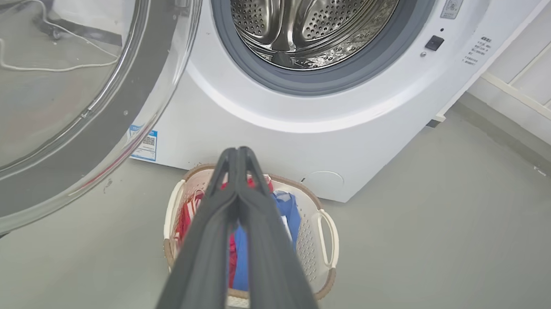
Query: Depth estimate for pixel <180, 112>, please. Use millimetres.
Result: Approximately 512 mm.
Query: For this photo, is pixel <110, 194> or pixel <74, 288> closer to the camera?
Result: Pixel <74, 288>.
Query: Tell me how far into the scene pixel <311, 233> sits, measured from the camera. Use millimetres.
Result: Approximately 560 mm.
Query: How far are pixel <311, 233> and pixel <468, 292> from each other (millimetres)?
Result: Approximately 531 mm.
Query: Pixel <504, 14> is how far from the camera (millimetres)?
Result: Approximately 393 mm.
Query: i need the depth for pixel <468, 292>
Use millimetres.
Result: Approximately 748 mm.
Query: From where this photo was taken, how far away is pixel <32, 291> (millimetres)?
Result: Approximately 407 mm.
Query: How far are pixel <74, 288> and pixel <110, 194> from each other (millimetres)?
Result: Approximately 200 mm.
